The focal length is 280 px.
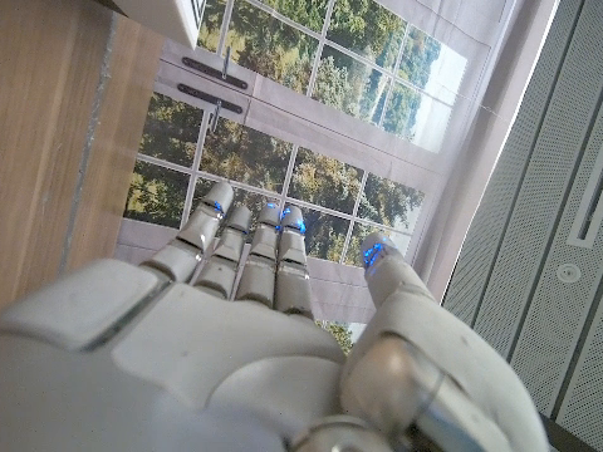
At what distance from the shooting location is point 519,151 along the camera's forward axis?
142.4cm

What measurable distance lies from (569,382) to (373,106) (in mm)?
1199

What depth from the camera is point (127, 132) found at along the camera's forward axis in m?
0.432

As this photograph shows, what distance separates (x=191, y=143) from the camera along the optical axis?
571 millimetres

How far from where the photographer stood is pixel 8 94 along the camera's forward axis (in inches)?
6.50

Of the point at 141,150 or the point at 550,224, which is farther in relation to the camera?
the point at 550,224

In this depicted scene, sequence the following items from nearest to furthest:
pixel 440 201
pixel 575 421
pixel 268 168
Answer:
pixel 268 168, pixel 440 201, pixel 575 421

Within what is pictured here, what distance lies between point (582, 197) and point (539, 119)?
433 millimetres

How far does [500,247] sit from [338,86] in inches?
48.14

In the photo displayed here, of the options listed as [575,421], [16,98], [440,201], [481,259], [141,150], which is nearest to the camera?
[16,98]

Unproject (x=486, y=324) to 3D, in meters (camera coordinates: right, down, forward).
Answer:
(0.896, 0.443, 1.362)

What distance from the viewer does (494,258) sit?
4.621ft

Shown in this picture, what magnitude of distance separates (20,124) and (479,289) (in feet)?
5.576

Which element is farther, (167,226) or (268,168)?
(268,168)

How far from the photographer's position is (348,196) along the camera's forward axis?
2.351 ft

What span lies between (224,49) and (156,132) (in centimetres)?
20.2

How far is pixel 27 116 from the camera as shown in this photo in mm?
186

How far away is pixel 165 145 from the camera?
556 mm

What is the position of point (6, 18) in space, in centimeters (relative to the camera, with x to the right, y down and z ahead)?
(-15.8, -10.2, 15.2)

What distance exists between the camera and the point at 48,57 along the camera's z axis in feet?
0.637

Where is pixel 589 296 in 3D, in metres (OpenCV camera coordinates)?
(1.069, 0.245, 1.053)

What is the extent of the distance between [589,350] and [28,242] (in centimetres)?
154.3

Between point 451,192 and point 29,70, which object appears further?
point 451,192
